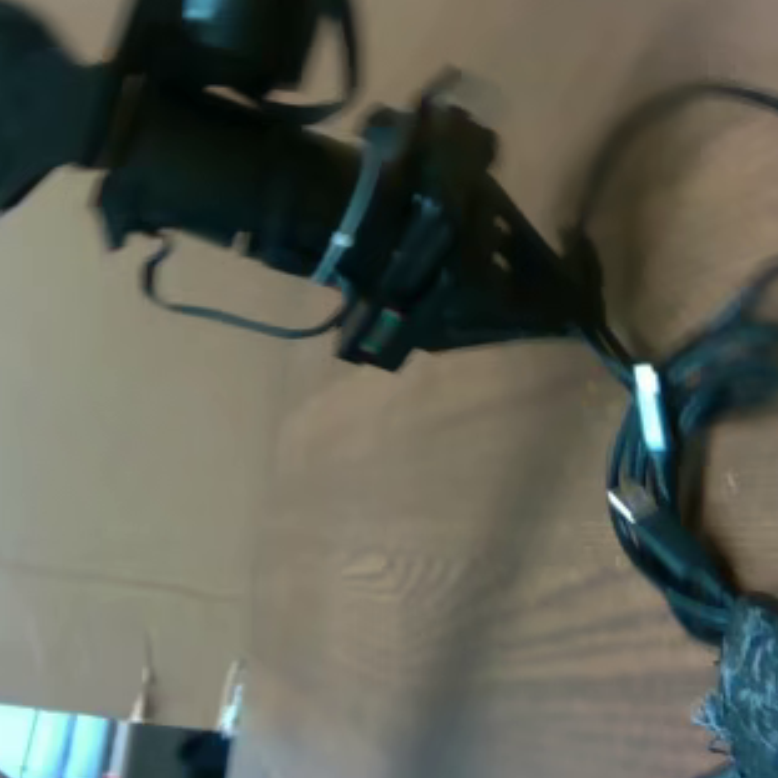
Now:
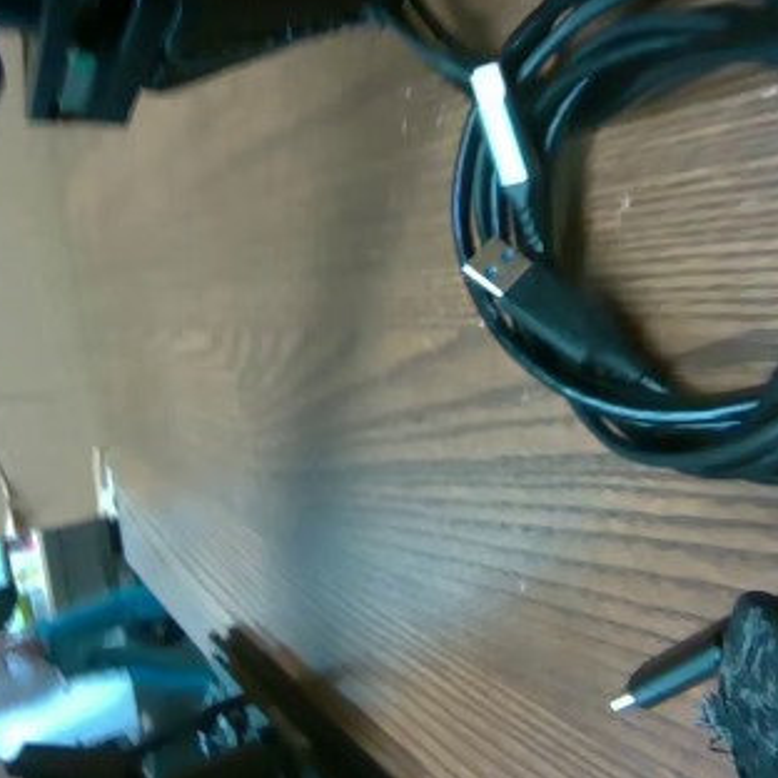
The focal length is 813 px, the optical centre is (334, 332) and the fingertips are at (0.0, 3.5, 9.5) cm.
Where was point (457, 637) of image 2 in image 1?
out of view
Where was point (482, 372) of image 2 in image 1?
[614, 602]
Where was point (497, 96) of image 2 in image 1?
[651, 390]
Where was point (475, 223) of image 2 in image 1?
[623, 468]
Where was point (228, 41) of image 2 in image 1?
[484, 325]
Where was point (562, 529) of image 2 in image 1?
[656, 740]
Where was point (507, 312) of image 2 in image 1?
[636, 535]
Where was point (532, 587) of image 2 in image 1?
out of view
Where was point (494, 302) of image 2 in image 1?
[628, 526]
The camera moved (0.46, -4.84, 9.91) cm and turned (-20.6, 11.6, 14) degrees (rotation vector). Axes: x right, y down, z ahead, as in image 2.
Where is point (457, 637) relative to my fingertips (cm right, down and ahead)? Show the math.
Same point in image 1: out of view, so can't triangulate
Depth: about 28.9 cm
Right of the camera = (x - centre x) * depth / focal length = (457 - 334) * 28.9 / 813 = 4.4 cm
Down from the camera = (y - centre y) * depth / focal length = (637 - 332) * 28.9 / 813 = 10.8 cm
Offset = (right, down, depth) - fingertips = (4.4, 10.8, 28.9) - (0.0, 3.5, 9.5) = (4.4, 7.3, 19.4) cm
If I closed now, would that point be between the fingertips? no
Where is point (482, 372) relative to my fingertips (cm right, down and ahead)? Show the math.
Same point in image 1: (614, 602)
Lens distortion: small
Without the rotation = (614, 602) rotated by (20.6, -11.6, -14) degrees = (450, 247)
Disparity in y = 247 - 372 = -125 px
Pixels from centre = 247 - 332 = -85 px
Depth = (focal length * move down - pixels from centre * move ahead) / disparity = (813 * (-4.84) - (-85) * 9.91) / (-125) = (-3934.92 - (-842.35)) / (-125) = -3092.57 / (-125) = 24.7 cm
Right of the camera = (x - centre x) * depth / focal length = (482 - 334) * 24.7 / 813 = 4.5 cm
Down from the camera = (y - centre y) * depth / focal length = (372 - 332) * 24.7 / 813 = 1.2 cm
Offset = (right, down, depth) - fingertips = (4.5, 1.2, 24.7) - (0.0, 3.5, 9.5) = (4.5, -2.3, 15.2) cm
If I closed now, would that point be between the fingertips? no
